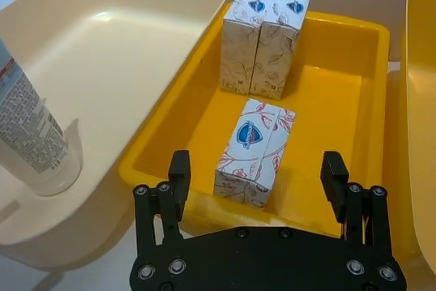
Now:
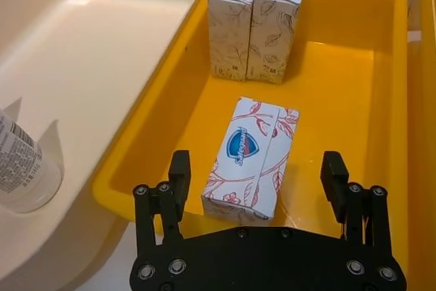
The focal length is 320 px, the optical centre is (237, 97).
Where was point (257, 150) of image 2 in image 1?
[261, 139]
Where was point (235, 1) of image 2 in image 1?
[246, 24]
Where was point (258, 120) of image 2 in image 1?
[263, 116]
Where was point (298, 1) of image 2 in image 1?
[298, 28]
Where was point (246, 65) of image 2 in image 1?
[250, 80]
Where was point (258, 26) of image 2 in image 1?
[263, 46]
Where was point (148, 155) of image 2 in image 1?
[164, 148]
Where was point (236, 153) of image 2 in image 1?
[244, 140]
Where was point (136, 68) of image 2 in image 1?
[151, 79]
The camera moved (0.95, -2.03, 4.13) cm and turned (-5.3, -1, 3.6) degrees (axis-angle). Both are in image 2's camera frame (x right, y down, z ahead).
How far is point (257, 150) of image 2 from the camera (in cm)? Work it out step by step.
Match in image 1: (261, 139)
Lens distortion: small
With the camera's turn undone = (261, 139) rotated by (5.3, 1, -3.6) degrees = (268, 107)
Parallax in y = 107 − 150 = -43 px
Pixels from centre = 107 − 97 = 10 px
Depth = (focal length × move down − pixels from centre × move ahead) / parallax = (320 × (-2.03) − 10 × 4.13) / (-43) = (-649.6 − 41.3) / (-43) = -690.9 / (-43) = 16.1 cm
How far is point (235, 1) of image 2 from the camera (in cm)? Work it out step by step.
Match in image 1: (246, 24)
Lens distortion: small
With the camera's turn undone = (246, 24) rotated by (5.3, 1, -3.6) degrees = (246, -9)
Parallax in x = 246 − 235 = 11 px
Pixels from centre = 246 − 237 = 9 px
Depth = (focal length × move right − pixels from centre × move ahead) / parallax = (320 × 0.95 − 9 × 4.13) / 11 = (304 − 37.17) / 11 = 266.83 / 11 = 24.3 cm
